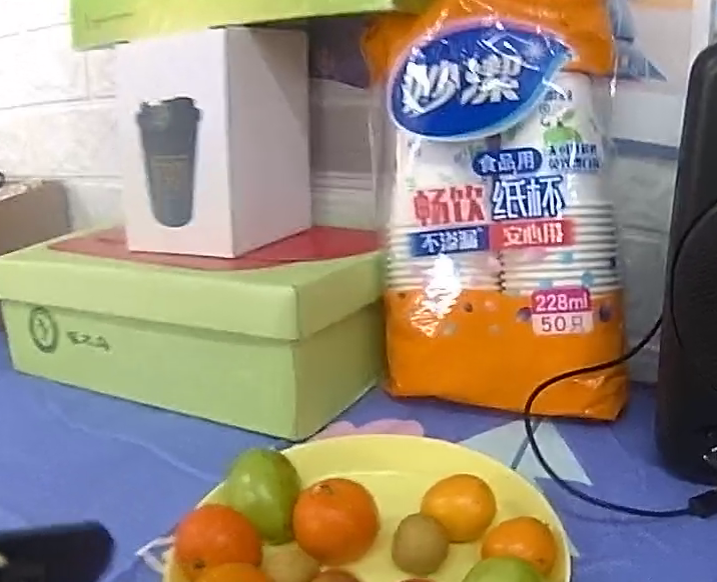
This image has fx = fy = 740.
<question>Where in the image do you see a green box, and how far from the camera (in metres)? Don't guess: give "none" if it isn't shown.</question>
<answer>column 196, row 324, 0.44 m</answer>
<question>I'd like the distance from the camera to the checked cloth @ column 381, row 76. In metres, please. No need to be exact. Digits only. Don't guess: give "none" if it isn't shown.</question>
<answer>none</answer>
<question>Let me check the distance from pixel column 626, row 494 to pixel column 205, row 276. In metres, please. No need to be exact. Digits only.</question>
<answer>0.27</answer>
